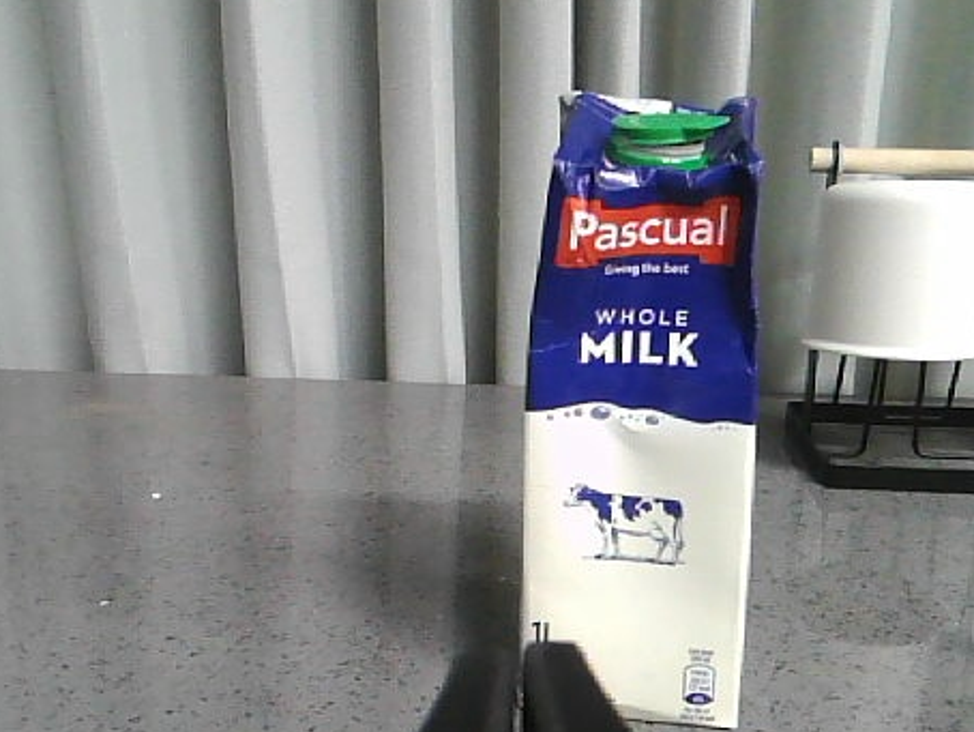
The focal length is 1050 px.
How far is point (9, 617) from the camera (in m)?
0.42
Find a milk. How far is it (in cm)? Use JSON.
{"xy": [638, 408], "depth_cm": 32.8}
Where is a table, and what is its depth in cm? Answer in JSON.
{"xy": [110, 636], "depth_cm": 40.8}
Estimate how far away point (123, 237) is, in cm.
76.1
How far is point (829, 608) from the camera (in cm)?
44.4
